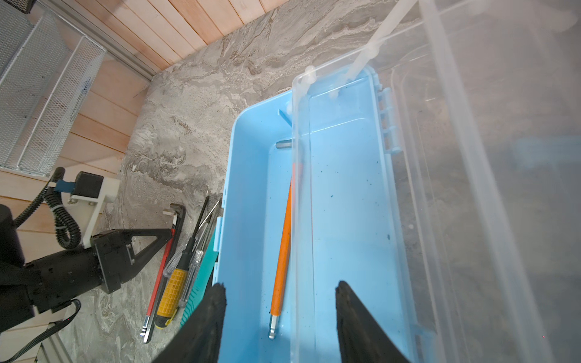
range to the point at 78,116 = 22.7 inches
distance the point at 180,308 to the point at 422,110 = 15.2 inches
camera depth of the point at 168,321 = 10.7 inches
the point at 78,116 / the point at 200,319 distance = 30.2 inches
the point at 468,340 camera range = 5.6 inches
